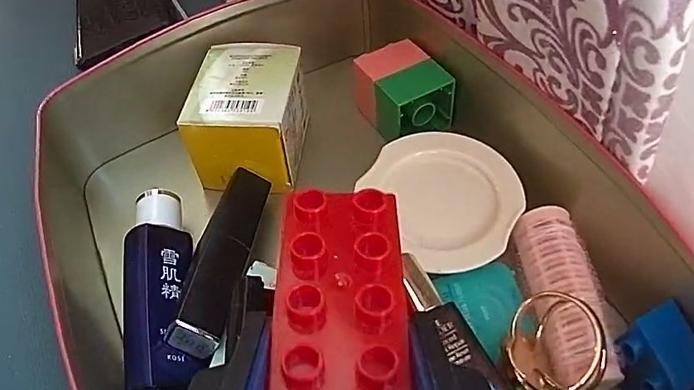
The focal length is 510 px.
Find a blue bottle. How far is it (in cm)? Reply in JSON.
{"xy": [156, 254], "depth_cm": 18.3}
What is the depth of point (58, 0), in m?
0.39
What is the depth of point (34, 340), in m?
0.20
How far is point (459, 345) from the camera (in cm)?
14.2
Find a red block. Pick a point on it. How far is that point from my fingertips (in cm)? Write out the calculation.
Where the fingertips would meet: pixel (342, 339), depth ~ 12.9 cm
Red block: pixel (339, 366), depth ~ 10.2 cm
Forward = object depth - fingertip depth = 10.2 - 12.9 = -2.7 cm
Right of the fingertips ~ -0.1 cm
Down from the fingertips ~ -0.2 cm
Straight-line distance = sqrt(forward**2 + right**2 + down**2) = sqrt((-2.7)**2 + (-0.1)**2 + (-0.2)**2) = 2.7 cm
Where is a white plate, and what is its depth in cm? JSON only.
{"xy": [460, 195], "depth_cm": 19.7}
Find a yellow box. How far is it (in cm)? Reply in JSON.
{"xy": [243, 113], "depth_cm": 19.8}
